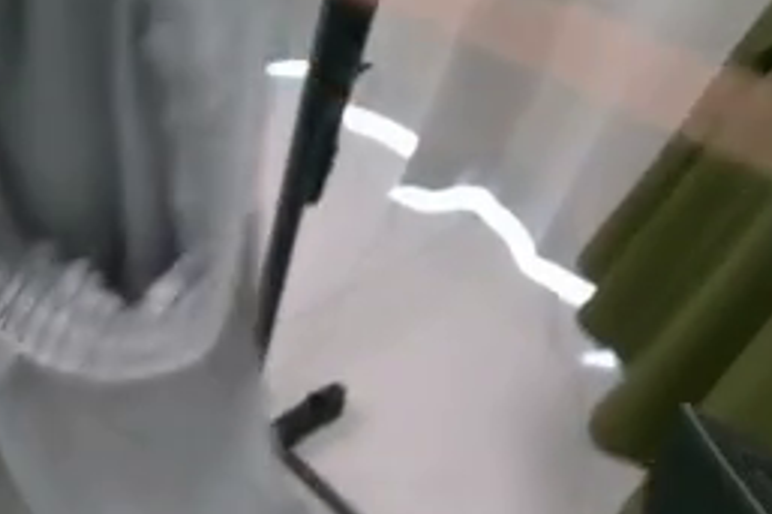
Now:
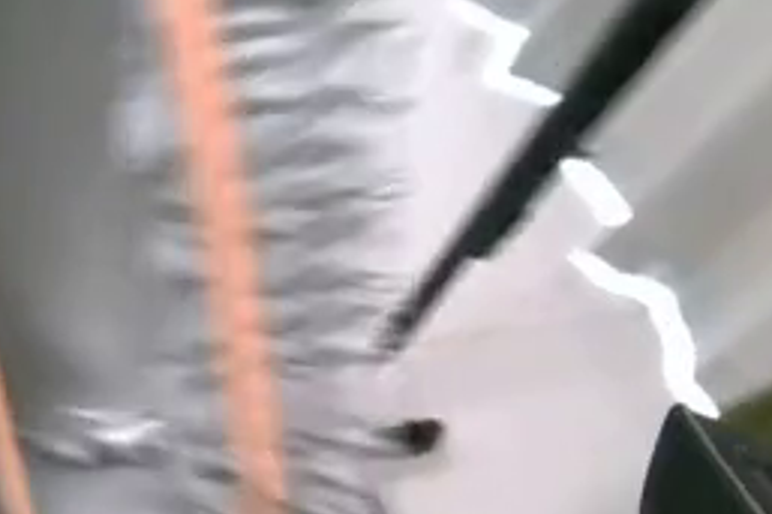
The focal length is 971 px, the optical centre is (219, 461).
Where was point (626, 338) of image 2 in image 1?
[469, 247]
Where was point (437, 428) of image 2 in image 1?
[339, 391]
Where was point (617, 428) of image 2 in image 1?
[497, 327]
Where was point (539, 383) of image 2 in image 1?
[411, 316]
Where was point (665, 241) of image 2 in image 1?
[462, 149]
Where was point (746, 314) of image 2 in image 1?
[562, 178]
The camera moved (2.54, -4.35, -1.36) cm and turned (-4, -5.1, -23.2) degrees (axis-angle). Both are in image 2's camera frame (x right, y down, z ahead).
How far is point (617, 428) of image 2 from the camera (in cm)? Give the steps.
Same point in image 1: (497, 327)
Lens distortion: small
With the camera's turn undone = (497, 327) rotated by (4, 5.1, 23.2) degrees = (639, 397)
Disparity in y = 397 - 428 = -31 px
Pixels from centre = 397 - 461 = -64 px
Depth = (focal length × move down - pixels from centre × move ahead) / disparity = (971 × (-4.35) - (-64) × (-1.36)) / (-31) = (-4223.85 - 87.04) / (-31) = -4310.89 / (-31) = 139.1 cm
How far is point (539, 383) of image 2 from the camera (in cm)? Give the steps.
Same point in image 1: (411, 316)
Lens distortion: small
With the camera's turn undone = (411, 316) rotated by (4, 5.1, 23.2) degrees = (560, 352)
Disparity in y = 352 - 383 = -31 px
Pixels from centre = 352 - 461 = -109 px
Depth = (focal length × move down - pixels from centre × move ahead) / disparity = (971 × (-4.35) - (-109) × (-1.36)) / (-31) = (-4223.85 - 148.24) / (-31) = -4372.09 / (-31) = 141.0 cm
